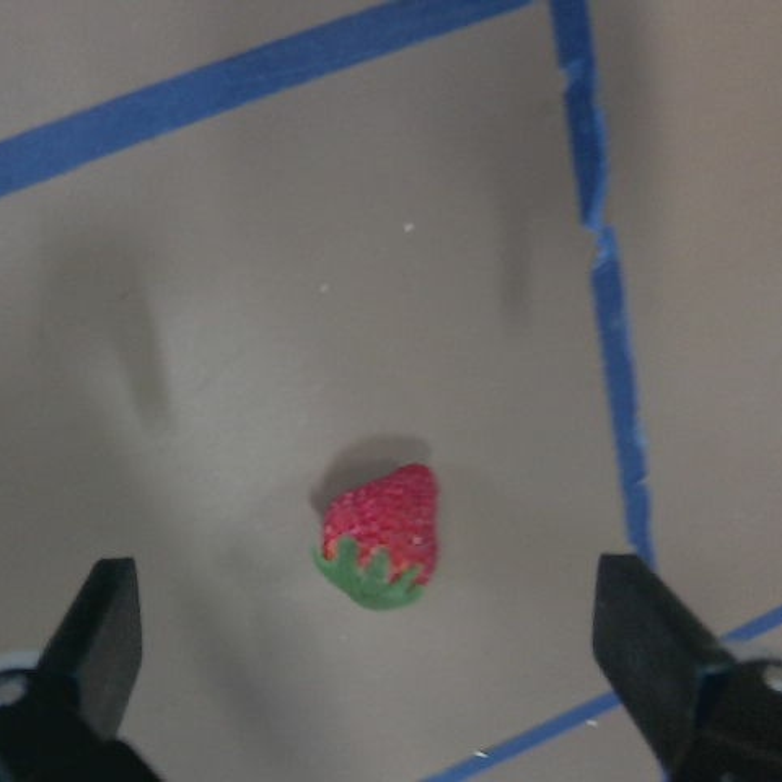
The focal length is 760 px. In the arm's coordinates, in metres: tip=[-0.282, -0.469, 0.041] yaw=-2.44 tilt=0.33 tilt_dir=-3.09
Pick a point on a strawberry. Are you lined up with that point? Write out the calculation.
Strawberry: pixel (375, 554)
Where the gripper would land: (308, 463)
Gap right in the picture ≈ 0.014 m
Gap up in the picture ≈ -0.022 m
Picture right, in the arm's axes = (cos(yaw), sin(yaw)) = (cos(-2.44), sin(-2.44)) = (-0.764, -0.645)
Picture up, in the arm's axes = (-sin(yaw), cos(yaw)) = (0.645, -0.764)
Move = gap right × picture right + gap up × picture up = 0.014 × (-0.764, -0.645) + (-0.022) × (0.645, -0.764) = (-0.025, 0.008) m
New position = tip + move = (-0.282, -0.469) + (-0.025, 0.008) = (-0.307, -0.461) m
Distance to move = √((-0.025)² + 0.008²) = 0.026 m
Lined up (within 0.02 m)? 0.026 ≥ 0.02, so no
